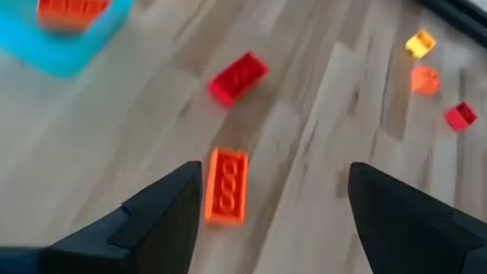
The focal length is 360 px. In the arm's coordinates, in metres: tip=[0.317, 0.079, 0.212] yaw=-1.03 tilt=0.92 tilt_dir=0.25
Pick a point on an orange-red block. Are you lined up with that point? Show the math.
Orange-red block: pixel (226, 184)
Where the gripper would land, going straight down: (166, 267)
Gap right in the image ≈ 0.045 m
Gap up in the image ≈ 0.072 m
Image right, in the arm's axes = (cos(yaw), sin(yaw)) = (cos(-1.03), sin(-1.03)) = (0.515, -0.857)
Image up, in the arm's axes = (-sin(yaw), cos(yaw)) = (0.857, 0.515)
Move = gap right × image right + gap up × image up = 0.045 × (0.515, -0.857) + 0.072 × (0.857, 0.515) = (0.085, -0.001) m
Goal = tip + move = (0.317, 0.079) + (0.085, -0.001) = (0.402, 0.078) m
Length of the move = √(0.085² + (-0.001)²) = 0.085 m
Lined up (within 0.02 m)? 0.085 ≥ 0.02, so no
